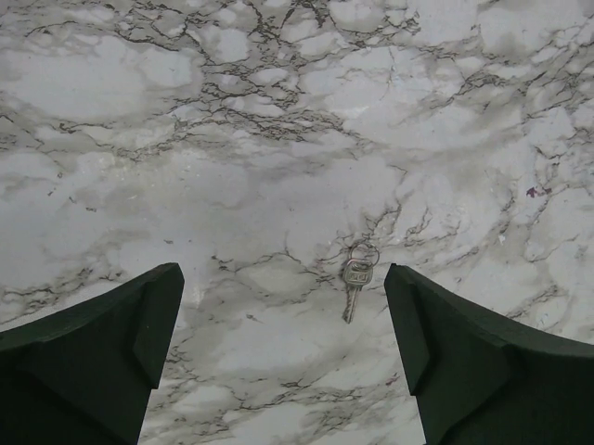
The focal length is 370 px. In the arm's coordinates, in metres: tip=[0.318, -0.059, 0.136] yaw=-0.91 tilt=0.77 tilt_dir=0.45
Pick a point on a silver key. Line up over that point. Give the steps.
Silver key: pixel (357, 275)
Spot straight below the gripper: (256, 231)
Error right in the picture ≈ 0.079 m
Error up in the picture ≈ -0.037 m
Picture right, in the arm's axes = (cos(yaw), sin(yaw)) = (cos(-0.91), sin(-0.91)) = (0.614, -0.790)
Picture up, in the arm's axes = (-sin(yaw), cos(yaw)) = (0.790, 0.614)
Move = error right · picture right + error up · picture up = 0.079 · (0.614, -0.790) + (-0.037) · (0.790, 0.614) = (0.019, -0.085) m
Target = tip + move = (0.318, -0.059) + (0.019, -0.085) = (0.337, -0.144) m
Length of the move = √(0.019² + (-0.085)²) = 0.087 m
Lined up before moving (within 0.02 m)? 0.087 ≥ 0.02, so no
